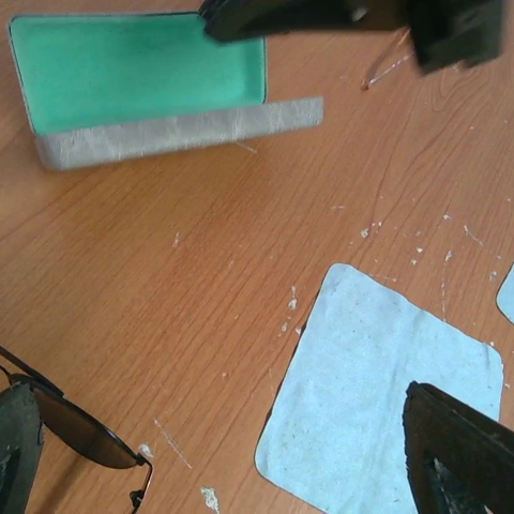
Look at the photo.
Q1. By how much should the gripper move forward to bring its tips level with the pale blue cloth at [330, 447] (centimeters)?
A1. 8.9cm

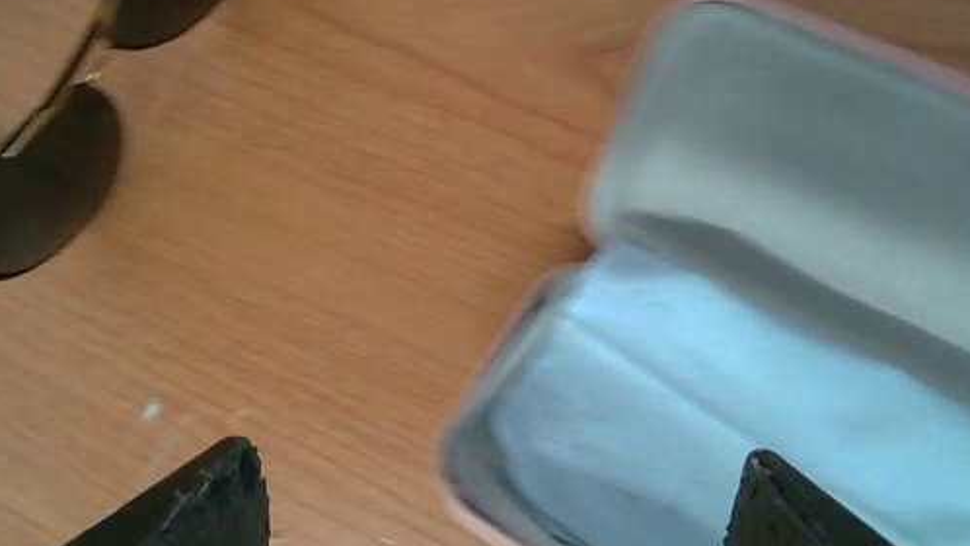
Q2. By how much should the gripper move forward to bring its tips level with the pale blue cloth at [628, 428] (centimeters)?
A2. 6.4cm

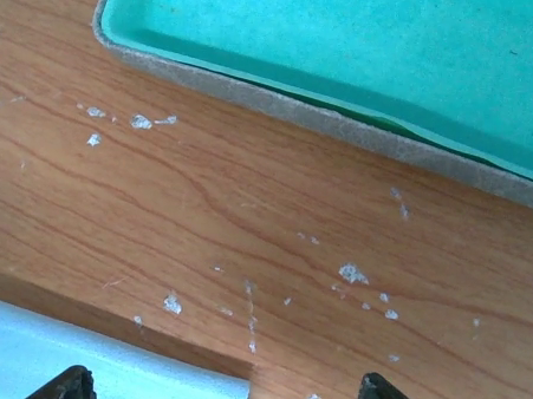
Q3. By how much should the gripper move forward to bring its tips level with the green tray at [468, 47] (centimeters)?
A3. 7.8cm

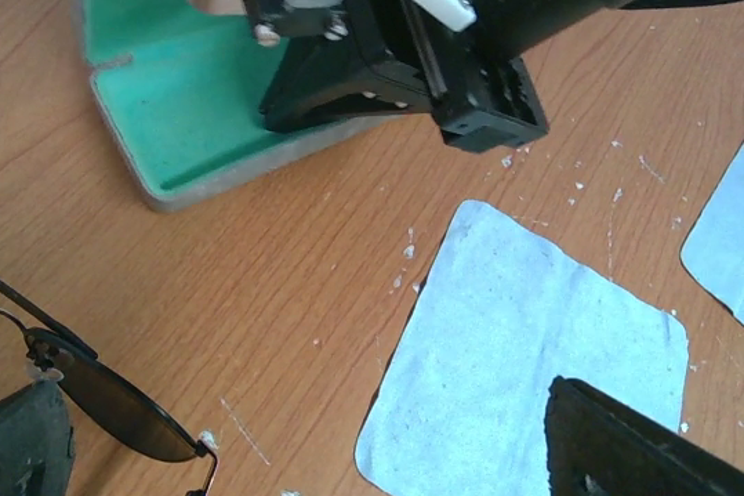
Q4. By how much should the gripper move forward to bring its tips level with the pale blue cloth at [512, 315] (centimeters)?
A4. 13.3cm

